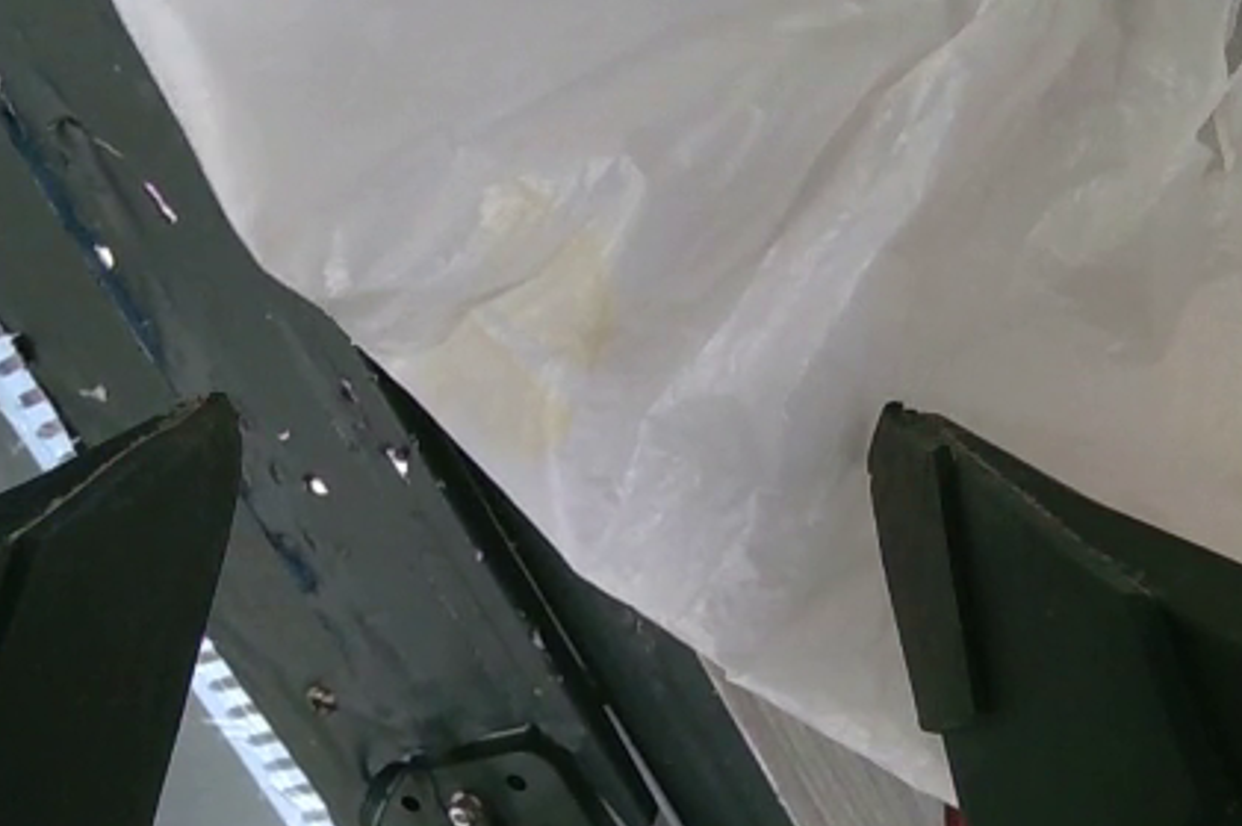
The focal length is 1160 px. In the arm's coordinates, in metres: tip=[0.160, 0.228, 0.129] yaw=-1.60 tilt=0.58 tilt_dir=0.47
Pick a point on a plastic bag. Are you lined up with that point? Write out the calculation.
Plastic bag: at (674, 163)
Spot straight below the gripper: (725, 194)
Error right in the image ≈ 0.012 m, after correcting for the viewing angle (in raw pixels, the point is left of the landing spot)
Error up in the image ≈ 0.034 m
Image right, in the arm's axes = (cos(yaw), sin(yaw)) = (cos(-1.60), sin(-1.60)) = (-0.029, -1.000)
Image up, in the arm's axes = (-sin(yaw), cos(yaw)) = (1.000, -0.029)
Move = error right × image right + error up × image up = 0.012 × (-0.029, -1.000) + 0.034 × (1.000, -0.029) = (0.034, -0.013) m
Target = tip + move = (0.160, 0.228) + (0.034, -0.013) = (0.194, 0.215) m
Distance to move = √(0.034² + (-0.013)²) = 0.036 m
Lined up (within 0.02 m)? 0.036 ≥ 0.02, so no
